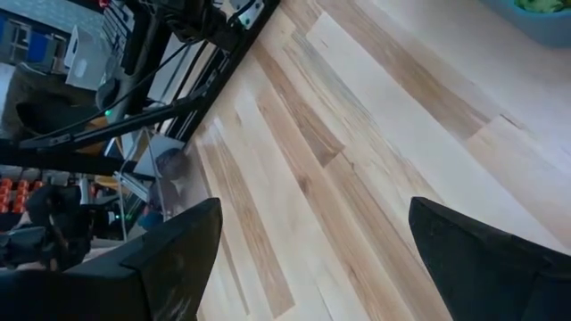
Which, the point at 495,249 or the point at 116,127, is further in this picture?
the point at 116,127

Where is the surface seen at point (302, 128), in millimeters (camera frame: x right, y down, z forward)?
(19, -45, 399)

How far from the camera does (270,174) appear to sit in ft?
1.414

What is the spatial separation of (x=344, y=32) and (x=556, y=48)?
217 millimetres

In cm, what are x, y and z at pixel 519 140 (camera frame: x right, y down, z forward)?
(18.4, -1.7, 23.0)

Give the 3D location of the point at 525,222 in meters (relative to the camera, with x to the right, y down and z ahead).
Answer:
(0.180, 0.046, 0.219)

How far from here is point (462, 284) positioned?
0.079 metres

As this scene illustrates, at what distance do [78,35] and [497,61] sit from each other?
1061 mm

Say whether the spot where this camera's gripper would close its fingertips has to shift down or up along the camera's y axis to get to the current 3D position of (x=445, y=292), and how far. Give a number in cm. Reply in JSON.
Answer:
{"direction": "down", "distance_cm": 2.1}

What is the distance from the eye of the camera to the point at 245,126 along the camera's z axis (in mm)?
494

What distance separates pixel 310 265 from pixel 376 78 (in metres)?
0.234

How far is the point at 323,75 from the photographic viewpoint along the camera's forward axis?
38.8cm

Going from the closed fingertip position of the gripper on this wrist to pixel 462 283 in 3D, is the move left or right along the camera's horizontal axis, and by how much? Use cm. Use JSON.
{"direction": "right", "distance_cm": 3.7}

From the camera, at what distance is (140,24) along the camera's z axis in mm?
627

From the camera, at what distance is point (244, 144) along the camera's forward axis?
0.488 meters

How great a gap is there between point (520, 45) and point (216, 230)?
28.5cm

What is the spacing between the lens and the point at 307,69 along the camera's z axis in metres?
0.412

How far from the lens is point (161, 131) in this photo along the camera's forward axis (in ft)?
2.149

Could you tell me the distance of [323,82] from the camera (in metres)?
0.386

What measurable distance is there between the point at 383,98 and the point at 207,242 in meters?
0.280

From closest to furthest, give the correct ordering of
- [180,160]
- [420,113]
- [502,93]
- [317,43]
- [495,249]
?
[495,249], [502,93], [420,113], [317,43], [180,160]

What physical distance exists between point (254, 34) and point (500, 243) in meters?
0.514

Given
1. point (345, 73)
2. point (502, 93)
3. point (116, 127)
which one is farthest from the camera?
point (116, 127)

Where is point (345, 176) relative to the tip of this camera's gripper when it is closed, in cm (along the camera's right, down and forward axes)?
(5.5, -0.1, 23.0)

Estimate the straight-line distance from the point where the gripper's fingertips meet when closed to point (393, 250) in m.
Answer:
0.211

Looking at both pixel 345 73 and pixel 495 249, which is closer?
pixel 495 249

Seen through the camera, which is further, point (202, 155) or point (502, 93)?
point (202, 155)
